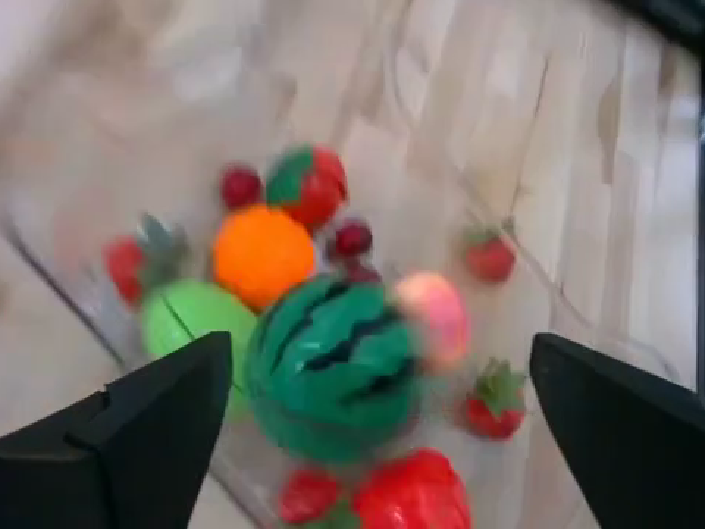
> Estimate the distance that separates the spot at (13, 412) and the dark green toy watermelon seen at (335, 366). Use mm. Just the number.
155
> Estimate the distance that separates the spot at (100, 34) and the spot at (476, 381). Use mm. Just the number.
310
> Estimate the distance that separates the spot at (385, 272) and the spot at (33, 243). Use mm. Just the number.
193
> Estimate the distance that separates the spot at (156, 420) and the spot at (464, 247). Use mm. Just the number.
280
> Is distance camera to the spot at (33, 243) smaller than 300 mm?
yes
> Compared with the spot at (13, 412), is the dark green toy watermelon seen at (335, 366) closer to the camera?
yes
